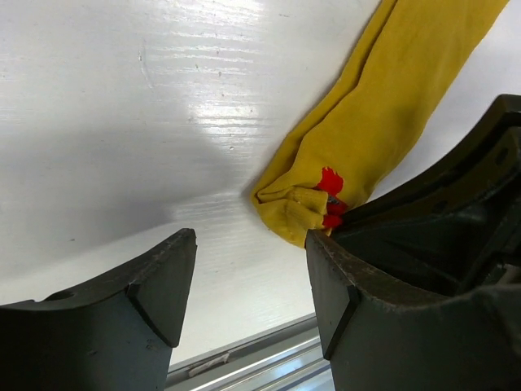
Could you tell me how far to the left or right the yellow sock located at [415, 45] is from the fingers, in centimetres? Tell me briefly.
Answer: Maybe 9.1 cm to the right.
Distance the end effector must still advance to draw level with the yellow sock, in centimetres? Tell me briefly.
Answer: 9.4 cm forward.
